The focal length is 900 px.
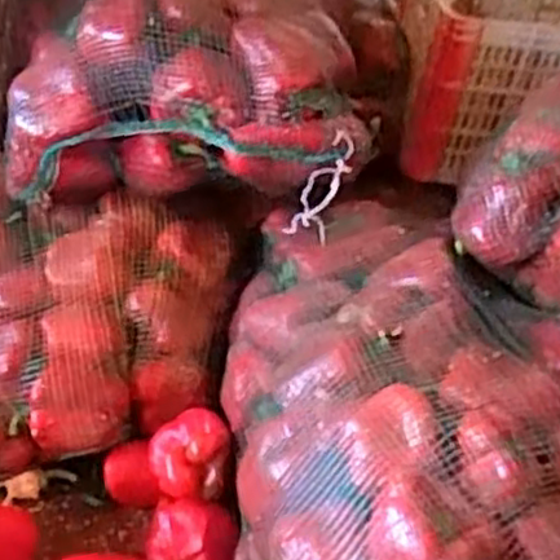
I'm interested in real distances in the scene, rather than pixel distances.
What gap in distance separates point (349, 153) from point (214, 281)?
0.212 m

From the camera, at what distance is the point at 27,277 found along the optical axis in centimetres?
103.5

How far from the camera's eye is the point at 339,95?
1.051 m

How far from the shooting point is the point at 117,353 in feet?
3.286

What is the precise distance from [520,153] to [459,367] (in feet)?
0.863

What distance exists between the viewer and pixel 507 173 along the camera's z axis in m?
0.965

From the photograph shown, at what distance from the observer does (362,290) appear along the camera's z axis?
0.996m

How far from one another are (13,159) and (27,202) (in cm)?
5.8

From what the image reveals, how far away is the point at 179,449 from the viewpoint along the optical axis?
0.912m

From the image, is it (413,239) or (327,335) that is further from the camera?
(413,239)

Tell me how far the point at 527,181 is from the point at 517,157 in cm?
4.3

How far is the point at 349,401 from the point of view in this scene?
2.745 ft

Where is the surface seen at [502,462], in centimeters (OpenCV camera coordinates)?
(17.6, 14.7, 75.7)

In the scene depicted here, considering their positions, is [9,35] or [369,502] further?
[9,35]

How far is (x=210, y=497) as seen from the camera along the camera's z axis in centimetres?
90.5

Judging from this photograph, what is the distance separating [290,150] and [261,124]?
4.3 centimetres

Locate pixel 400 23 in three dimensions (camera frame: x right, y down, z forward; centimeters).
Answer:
(20.0, -43.7, 160.4)

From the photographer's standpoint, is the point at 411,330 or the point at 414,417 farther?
the point at 411,330

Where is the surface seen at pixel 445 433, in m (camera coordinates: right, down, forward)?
(0.135, 0.129, 0.779)

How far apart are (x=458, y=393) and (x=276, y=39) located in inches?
18.13

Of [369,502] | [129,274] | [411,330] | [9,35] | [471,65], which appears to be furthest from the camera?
[471,65]

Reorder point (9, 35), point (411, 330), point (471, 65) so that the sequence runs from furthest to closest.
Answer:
point (471, 65)
point (9, 35)
point (411, 330)

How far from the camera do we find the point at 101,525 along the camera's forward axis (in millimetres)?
981
